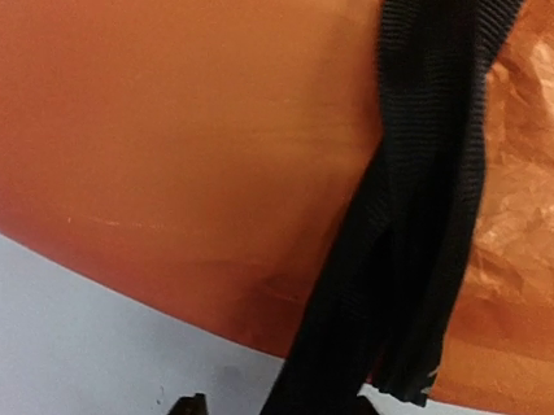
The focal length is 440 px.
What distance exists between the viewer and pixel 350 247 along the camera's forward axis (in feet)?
0.26

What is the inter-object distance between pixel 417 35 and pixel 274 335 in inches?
2.82

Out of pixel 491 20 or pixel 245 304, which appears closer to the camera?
pixel 491 20

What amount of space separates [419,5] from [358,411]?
8.2 centimetres

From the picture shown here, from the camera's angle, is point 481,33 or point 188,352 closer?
point 481,33

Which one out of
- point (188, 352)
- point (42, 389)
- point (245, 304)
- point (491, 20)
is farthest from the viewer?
point (42, 389)

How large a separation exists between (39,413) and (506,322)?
0.640ft

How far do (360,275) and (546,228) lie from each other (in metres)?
0.04

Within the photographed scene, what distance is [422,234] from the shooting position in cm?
7.3

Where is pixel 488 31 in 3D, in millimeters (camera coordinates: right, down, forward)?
(37, -30, 66)

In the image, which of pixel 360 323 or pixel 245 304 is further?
pixel 245 304

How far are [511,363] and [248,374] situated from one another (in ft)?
0.26

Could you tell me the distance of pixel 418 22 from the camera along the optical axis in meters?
0.07

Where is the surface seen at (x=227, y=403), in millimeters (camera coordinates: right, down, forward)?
(-15, 62, 130)

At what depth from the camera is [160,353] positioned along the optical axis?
14.3 cm

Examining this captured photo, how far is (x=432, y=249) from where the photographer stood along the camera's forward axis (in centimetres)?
7.2

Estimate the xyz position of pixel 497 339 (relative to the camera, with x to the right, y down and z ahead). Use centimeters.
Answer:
(4.3, 2.6, 7.7)

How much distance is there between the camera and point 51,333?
171 millimetres

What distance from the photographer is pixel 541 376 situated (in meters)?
0.07

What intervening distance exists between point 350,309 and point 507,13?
0.199 feet

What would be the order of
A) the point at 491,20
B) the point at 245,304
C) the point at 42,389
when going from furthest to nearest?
the point at 42,389
the point at 245,304
the point at 491,20

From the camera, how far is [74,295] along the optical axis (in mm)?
166

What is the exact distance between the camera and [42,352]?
0.566ft
